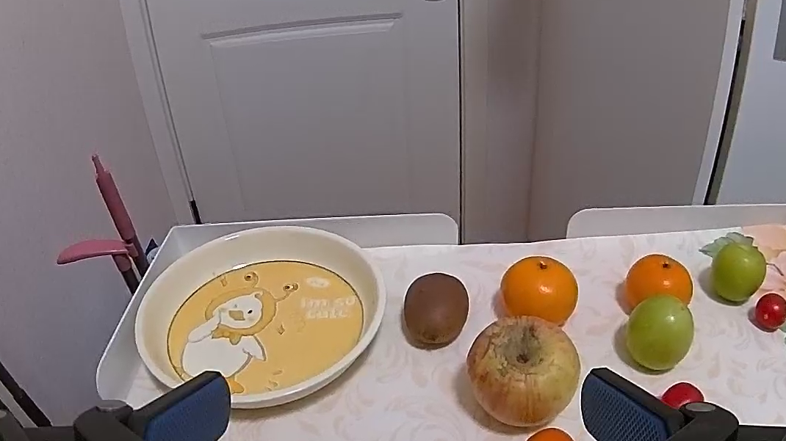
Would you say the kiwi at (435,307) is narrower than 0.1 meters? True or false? true
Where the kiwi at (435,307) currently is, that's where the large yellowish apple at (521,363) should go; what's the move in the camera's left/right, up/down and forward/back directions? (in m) left: 0.049 meters, then up: 0.028 meters, then forward: 0.083 meters
